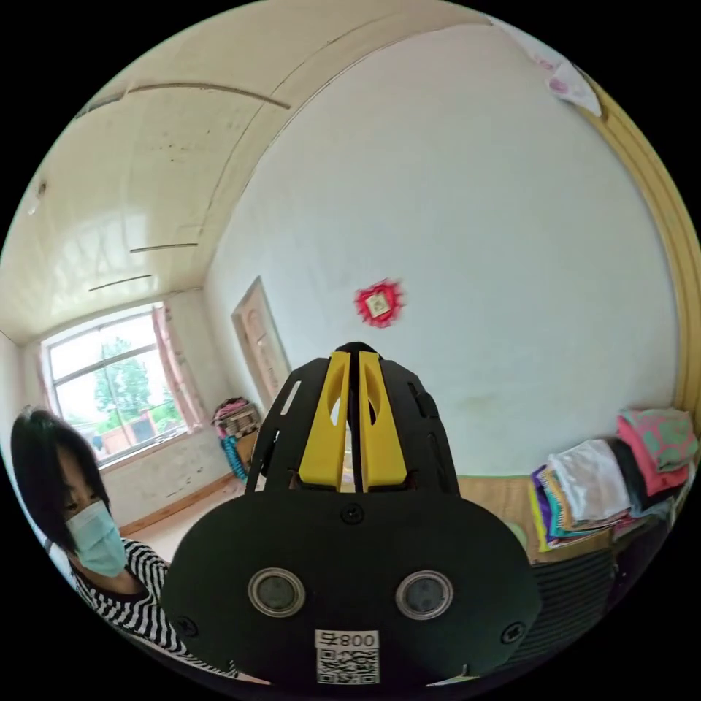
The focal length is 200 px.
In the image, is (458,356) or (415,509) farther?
(458,356)

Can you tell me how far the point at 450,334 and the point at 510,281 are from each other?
1.379ft

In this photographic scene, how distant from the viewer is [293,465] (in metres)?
0.06

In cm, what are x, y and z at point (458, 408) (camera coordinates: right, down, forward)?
(61.4, 29.6, 105.5)

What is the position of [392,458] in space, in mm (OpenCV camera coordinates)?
(14, 35, 65)

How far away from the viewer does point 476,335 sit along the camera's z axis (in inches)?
36.49

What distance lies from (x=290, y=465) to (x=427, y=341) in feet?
3.74

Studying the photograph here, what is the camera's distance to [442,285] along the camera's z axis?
98.0 centimetres

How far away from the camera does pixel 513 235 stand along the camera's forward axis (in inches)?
26.64

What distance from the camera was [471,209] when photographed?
0.76 m

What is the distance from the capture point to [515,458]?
856mm

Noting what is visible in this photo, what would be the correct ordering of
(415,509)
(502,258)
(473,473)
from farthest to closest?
1. (473,473)
2. (502,258)
3. (415,509)

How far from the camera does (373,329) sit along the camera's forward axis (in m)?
1.32

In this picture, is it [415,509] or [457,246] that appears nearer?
[415,509]

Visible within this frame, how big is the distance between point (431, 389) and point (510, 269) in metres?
0.78

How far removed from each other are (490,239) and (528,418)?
922 millimetres

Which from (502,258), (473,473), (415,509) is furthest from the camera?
(473,473)

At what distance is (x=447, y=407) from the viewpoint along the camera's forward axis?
3.603ft

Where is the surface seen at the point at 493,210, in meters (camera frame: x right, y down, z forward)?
(0.688, -0.708, 0.694)

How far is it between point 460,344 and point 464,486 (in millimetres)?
877

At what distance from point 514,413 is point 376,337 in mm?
943

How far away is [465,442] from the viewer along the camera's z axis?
1055mm

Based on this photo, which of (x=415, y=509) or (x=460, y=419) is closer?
(x=415, y=509)
